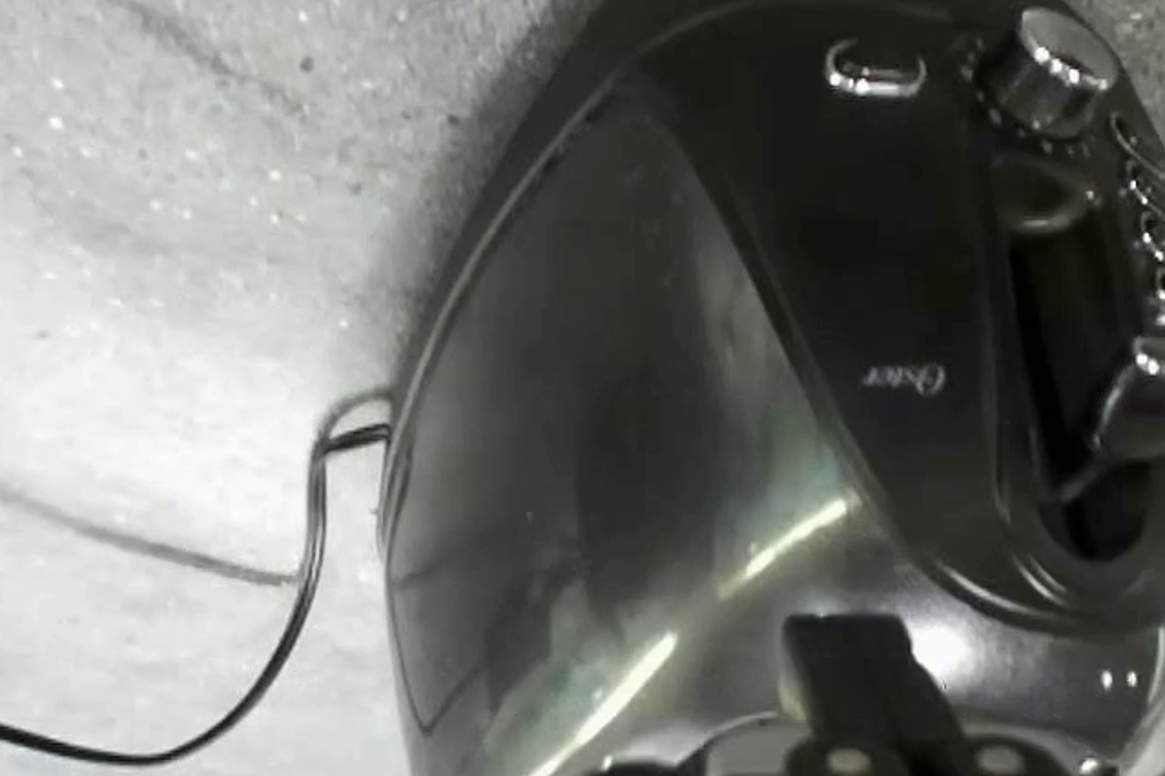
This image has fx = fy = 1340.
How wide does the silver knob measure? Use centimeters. Around 2.3 cm across.
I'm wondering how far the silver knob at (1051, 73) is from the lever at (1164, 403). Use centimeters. approx 7.0 cm
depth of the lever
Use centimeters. It's 25.1 cm away.
